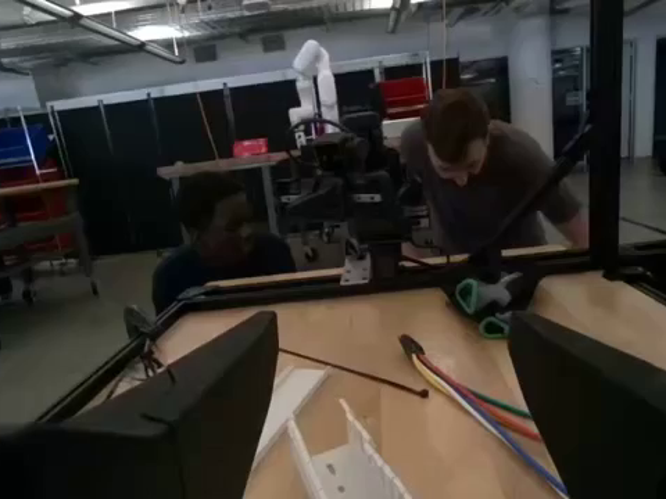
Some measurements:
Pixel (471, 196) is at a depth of 3.0 ft.
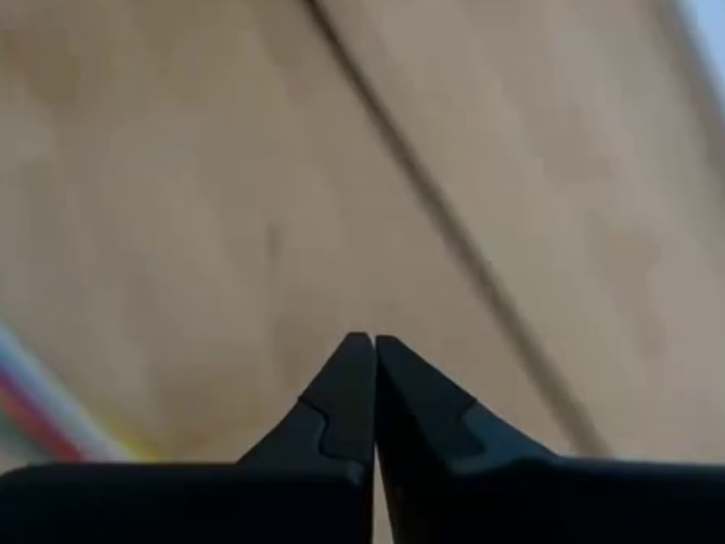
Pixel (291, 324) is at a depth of 0.6 ft.
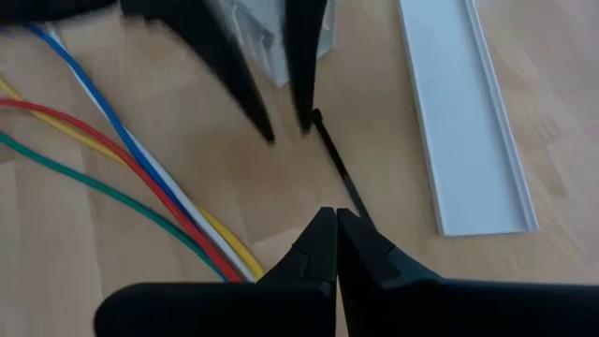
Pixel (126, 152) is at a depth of 0.7 ft.
